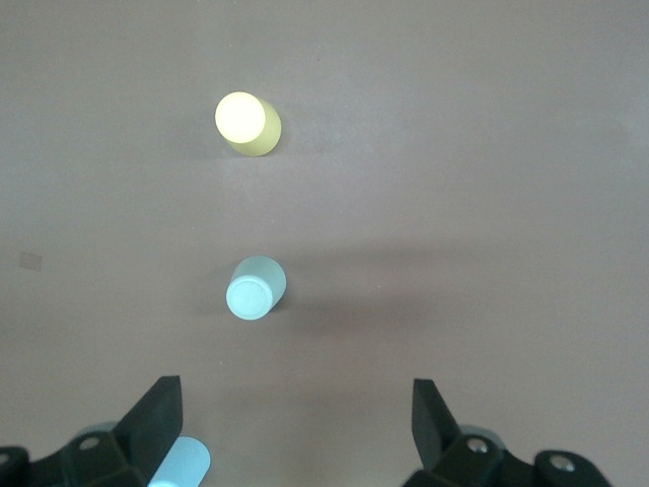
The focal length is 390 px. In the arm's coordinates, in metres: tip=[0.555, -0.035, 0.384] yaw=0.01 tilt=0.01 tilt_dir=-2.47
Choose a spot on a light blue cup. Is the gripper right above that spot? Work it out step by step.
Light blue cup: at (258, 284)
Where the gripper would land: (318, 254)
Gap right in the image ≈ -0.072 m
Gap up in the image ≈ -0.024 m
Image right, in the arm's axes = (cos(yaw), sin(yaw)) = (cos(0.01), sin(0.01)) = (1.000, 0.010)
Image up, in the arm's axes = (-sin(yaw), cos(yaw)) = (-0.010, 1.000)
Move = gap right * image right + gap up * image up = -0.072 * (1.000, 0.010) + (-0.024) * (-0.010, 1.000) = (-0.072, -0.025) m
Target = tip + move = (0.555, -0.035) + (-0.072, -0.025) = (0.483, -0.060) m
Distance to move = sqrt((-0.072)^2 + (-0.025)^2) = 0.076 m
Lined up (within 0.02 m)? 0.076 >= 0.02, so no
